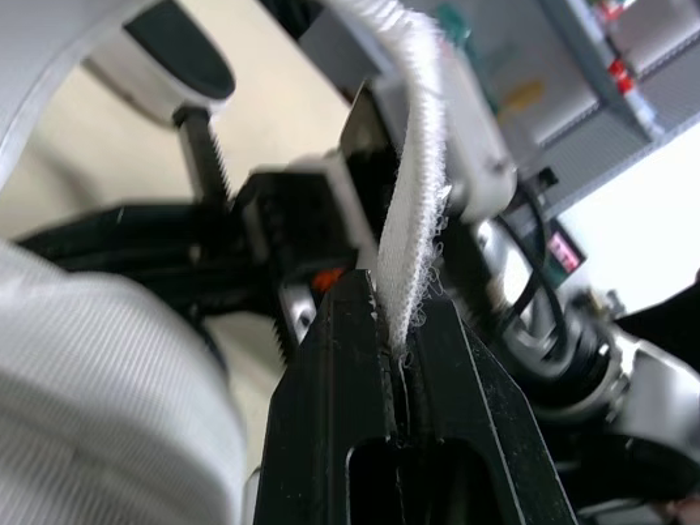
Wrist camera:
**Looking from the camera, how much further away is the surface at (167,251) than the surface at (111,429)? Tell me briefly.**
5.7 cm, approximately.

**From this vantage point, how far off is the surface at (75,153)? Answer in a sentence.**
Its depth is about 20.8 cm.

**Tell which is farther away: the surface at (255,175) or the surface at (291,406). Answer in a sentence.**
The surface at (255,175) is the more distant one.

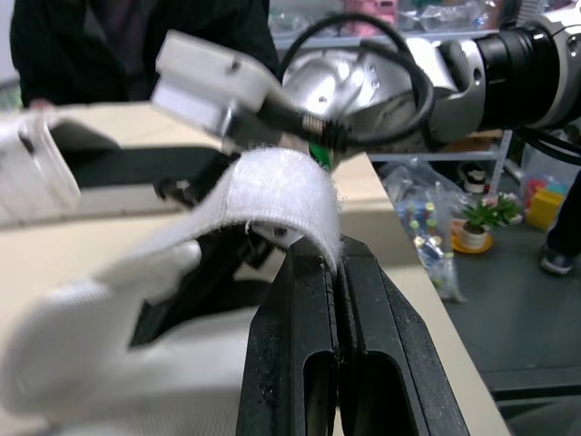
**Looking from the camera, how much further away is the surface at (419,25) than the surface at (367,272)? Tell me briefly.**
130.4 cm, approximately.

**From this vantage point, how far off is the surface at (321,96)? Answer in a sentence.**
Its depth is about 19.8 cm.

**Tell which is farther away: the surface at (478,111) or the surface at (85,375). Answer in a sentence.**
The surface at (478,111) is the more distant one.

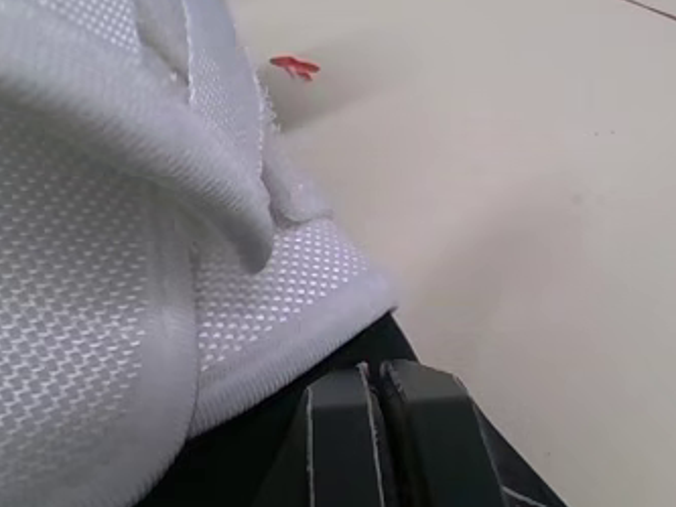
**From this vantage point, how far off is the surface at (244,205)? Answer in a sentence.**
Its depth is about 8.0 cm.

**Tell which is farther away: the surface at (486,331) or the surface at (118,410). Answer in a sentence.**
The surface at (486,331) is the more distant one.

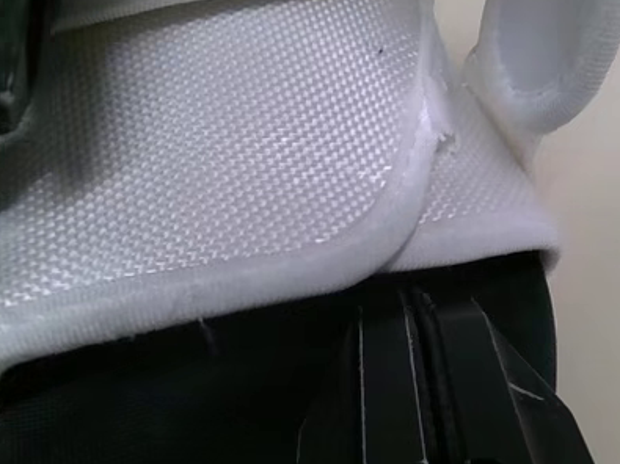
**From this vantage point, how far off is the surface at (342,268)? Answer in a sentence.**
Its depth is about 8.1 cm.

